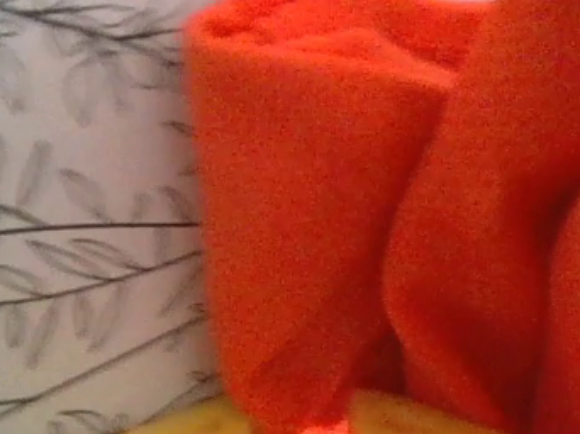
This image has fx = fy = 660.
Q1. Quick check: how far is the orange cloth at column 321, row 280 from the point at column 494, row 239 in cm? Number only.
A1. 2.1

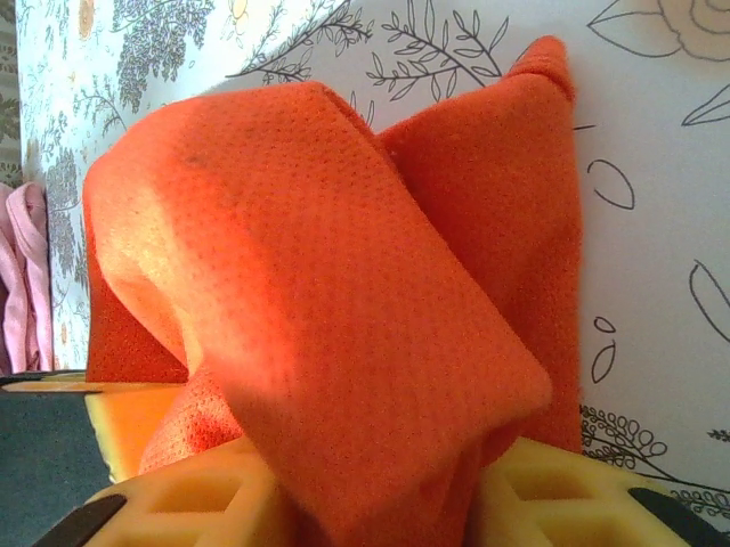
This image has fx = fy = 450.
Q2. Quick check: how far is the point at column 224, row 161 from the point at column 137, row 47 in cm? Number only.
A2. 21.5

